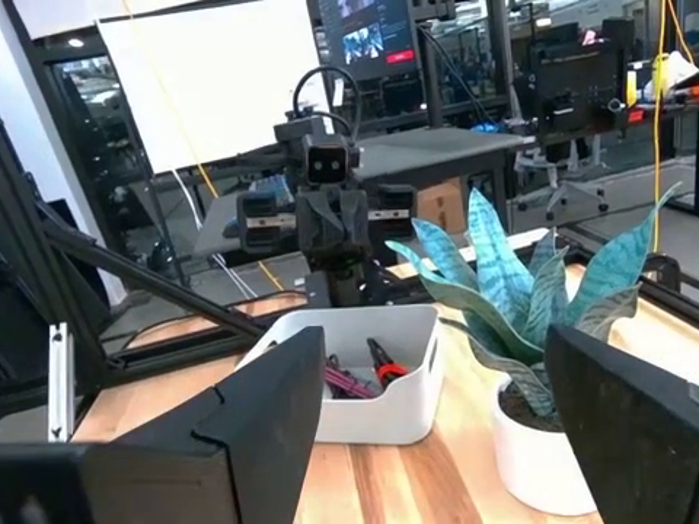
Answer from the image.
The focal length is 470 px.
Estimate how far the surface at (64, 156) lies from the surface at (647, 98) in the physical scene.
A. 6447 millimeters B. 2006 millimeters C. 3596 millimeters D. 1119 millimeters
C
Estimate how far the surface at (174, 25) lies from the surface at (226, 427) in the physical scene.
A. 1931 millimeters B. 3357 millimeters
B
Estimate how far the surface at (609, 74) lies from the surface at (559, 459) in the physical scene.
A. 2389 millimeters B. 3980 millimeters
A
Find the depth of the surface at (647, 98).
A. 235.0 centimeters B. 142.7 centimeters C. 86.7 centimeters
A
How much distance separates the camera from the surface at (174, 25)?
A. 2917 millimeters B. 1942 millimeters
A
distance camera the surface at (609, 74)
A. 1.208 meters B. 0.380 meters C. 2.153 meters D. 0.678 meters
C
